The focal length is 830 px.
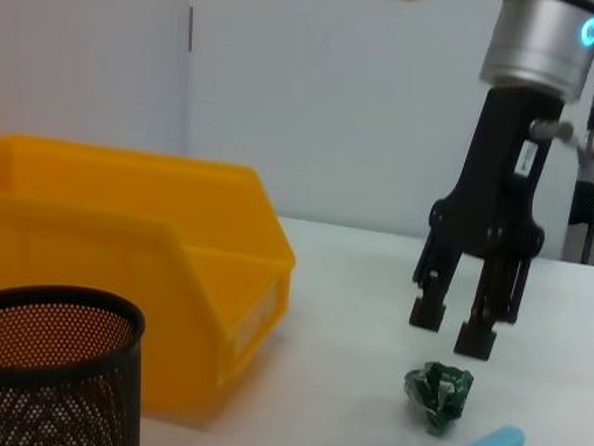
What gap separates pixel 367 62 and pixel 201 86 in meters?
0.178

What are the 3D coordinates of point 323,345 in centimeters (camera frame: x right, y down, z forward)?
(1.9, 8.6, 58.2)

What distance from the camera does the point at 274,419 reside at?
481 mm

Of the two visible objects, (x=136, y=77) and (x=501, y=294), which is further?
(x=136, y=77)

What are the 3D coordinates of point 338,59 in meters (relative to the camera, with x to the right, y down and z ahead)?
(0.041, -0.162, 0.832)

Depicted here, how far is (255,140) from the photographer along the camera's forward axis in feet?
2.881

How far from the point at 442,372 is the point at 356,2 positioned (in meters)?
0.446

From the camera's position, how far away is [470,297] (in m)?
0.693

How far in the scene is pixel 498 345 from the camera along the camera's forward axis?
0.603m

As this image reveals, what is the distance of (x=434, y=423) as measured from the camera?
1.570 ft

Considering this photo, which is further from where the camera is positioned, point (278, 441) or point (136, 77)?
point (136, 77)

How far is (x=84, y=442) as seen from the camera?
1.064 ft

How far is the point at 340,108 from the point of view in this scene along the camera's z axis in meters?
0.844

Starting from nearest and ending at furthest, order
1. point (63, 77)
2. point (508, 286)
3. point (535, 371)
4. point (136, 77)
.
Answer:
1. point (508, 286)
2. point (535, 371)
3. point (63, 77)
4. point (136, 77)

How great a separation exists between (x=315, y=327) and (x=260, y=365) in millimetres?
77

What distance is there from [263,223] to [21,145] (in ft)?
0.594

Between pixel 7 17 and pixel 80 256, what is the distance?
216mm

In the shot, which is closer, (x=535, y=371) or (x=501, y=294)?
(x=501, y=294)

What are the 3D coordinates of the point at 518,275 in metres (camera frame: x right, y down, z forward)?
(0.116, 0.028, 0.438)

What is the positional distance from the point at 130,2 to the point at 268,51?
6.36 inches

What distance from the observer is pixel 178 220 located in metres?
0.572

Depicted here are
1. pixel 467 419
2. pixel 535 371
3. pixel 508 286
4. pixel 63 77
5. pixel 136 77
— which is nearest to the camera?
pixel 508 286

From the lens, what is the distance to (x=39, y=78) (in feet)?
2.049
